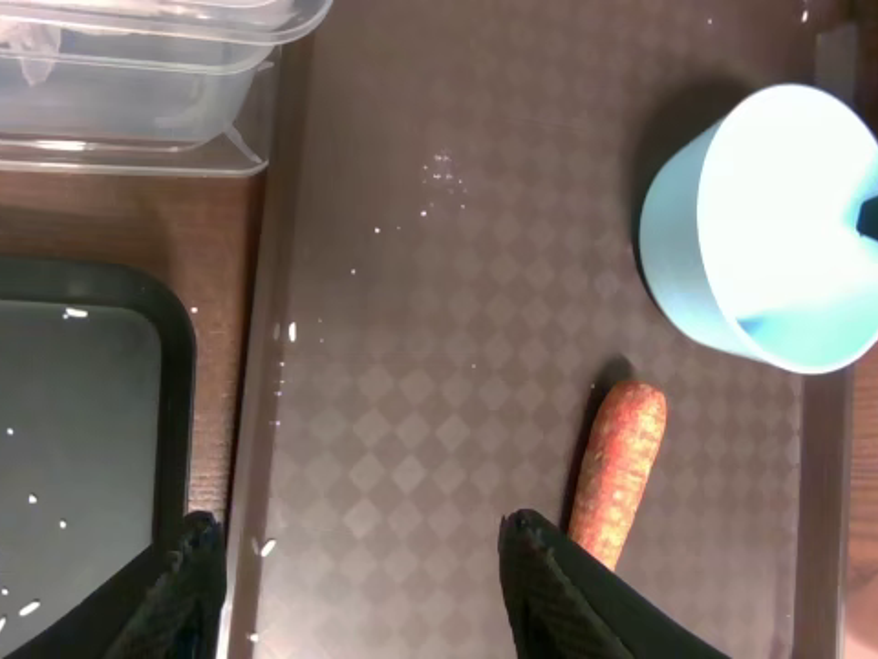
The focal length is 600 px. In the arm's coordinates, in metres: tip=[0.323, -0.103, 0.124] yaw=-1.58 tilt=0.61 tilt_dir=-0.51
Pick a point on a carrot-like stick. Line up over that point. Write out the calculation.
Carrot-like stick: pixel (619, 458)
Going straight down, the gripper lands at: (240, 444)
Offset right in the image ≈ 0.150 m
Offset up in the image ≈ -0.007 m
Image right, in the arm's axes = (cos(yaw), sin(yaw)) = (cos(-1.58), sin(-1.58)) = (-0.009, -1.000)
Image up, in the arm's axes = (-sin(yaw), cos(yaw)) = (1.000, -0.009)
Move = offset right · image right + offset up · image up = 0.150 · (-0.009, -1.000) + (-0.007) · (1.000, -0.009) = (-0.008, -0.150) m
New position = tip + move = (0.323, -0.103) + (-0.008, -0.150) = (0.315, -0.253) m
Distance to move = √((-0.008)² + (-0.150)²) = 0.150 m
Already lined up (within 0.02 m)? 0.150 ≥ 0.02, so no
